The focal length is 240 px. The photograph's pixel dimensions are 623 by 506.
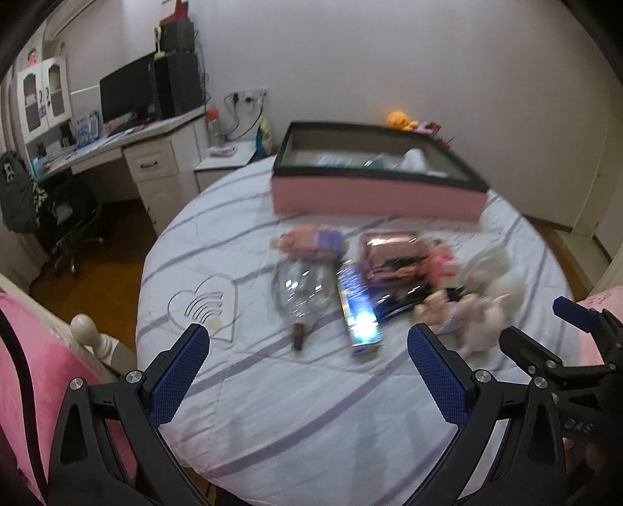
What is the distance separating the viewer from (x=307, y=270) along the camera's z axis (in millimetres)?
183

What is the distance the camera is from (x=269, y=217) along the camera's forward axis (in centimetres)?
26.3

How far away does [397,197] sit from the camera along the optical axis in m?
0.252

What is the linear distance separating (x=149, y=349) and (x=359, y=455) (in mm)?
163

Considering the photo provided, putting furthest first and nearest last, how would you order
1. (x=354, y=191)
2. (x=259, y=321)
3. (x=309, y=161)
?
(x=309, y=161)
(x=354, y=191)
(x=259, y=321)

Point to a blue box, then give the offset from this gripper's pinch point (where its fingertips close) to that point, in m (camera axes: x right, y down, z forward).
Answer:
(358, 311), offset (0.037, 0.003, 0.030)

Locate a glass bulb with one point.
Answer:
(301, 290)

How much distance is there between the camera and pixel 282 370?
0.461 ft

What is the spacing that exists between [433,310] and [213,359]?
15.6 centimetres

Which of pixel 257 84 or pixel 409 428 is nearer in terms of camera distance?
pixel 409 428

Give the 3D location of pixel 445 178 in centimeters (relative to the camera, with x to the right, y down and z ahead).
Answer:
(16.1, -9.0, 23.2)

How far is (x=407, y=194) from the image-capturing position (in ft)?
0.817

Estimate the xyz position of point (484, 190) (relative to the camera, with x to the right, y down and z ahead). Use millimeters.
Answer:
(226, -84, 234)

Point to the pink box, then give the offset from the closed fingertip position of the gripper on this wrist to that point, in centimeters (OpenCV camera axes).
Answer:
[373,196], offset (7.6, -10.1, 12.4)

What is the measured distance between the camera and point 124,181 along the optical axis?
155.6 centimetres

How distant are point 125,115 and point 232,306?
5.774ft

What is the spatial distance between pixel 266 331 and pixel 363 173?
18.2 centimetres

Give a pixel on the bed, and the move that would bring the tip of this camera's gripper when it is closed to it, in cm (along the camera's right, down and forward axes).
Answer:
(272, 408), offset (-2.0, 5.6, -0.9)

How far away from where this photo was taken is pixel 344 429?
0.111 meters

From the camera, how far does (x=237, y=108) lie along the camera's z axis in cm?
118.6

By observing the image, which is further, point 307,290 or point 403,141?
point 403,141
